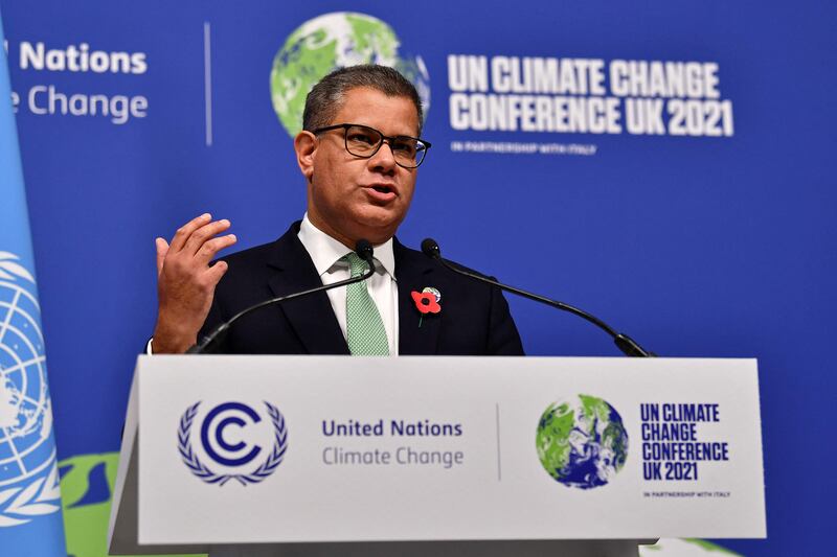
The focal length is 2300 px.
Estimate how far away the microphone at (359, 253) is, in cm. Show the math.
Edges: (193, 353), (374, 248)
Actual span parallel to the image plane ≈ 32.6 cm
Apparent span = √((374 - 193)² + (353 - 248)²) = 209 px
Distance = focal length × actual span / apparent span = 2300 × 32.6 / 209 = 358.8 cm
